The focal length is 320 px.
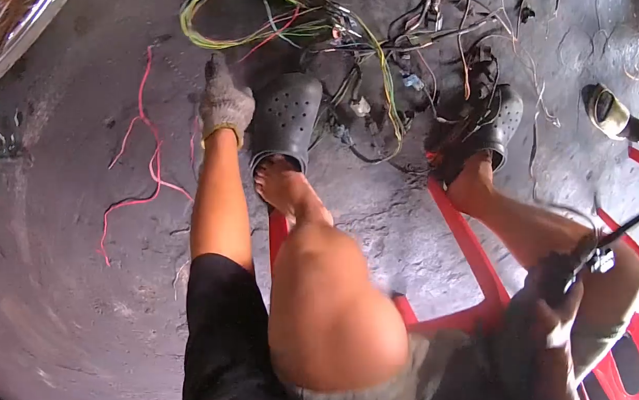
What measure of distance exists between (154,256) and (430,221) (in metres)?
0.75

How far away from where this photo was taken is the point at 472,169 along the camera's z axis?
62.4 cm

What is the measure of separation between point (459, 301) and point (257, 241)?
0.72m

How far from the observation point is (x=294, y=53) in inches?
24.97

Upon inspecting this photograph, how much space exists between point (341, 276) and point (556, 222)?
40.7 centimetres

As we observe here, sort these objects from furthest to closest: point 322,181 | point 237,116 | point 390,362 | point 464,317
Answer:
point 322,181 → point 237,116 → point 464,317 → point 390,362

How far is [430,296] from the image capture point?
96.1 cm

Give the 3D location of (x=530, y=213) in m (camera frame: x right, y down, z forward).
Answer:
(0.355, 0.032, 0.454)

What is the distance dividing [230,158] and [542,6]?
741 mm

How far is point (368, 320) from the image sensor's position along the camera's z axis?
0.683 feet

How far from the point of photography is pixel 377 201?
2.434ft

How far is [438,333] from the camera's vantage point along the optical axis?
1.222ft

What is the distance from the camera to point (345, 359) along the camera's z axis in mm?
201

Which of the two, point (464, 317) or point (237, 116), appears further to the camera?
point (237, 116)

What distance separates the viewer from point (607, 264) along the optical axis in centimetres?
22.4

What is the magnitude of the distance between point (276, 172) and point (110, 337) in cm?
113.2

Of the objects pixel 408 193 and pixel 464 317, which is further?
pixel 408 193

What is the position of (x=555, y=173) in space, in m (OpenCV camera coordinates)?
(0.699, -0.062, 0.759)

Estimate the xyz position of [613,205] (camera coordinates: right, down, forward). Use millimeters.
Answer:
(1198, 68, 891)

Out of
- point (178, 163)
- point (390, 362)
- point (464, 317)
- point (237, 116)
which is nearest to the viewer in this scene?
point (390, 362)

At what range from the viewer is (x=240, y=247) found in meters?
0.35

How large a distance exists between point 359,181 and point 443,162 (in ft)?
0.65
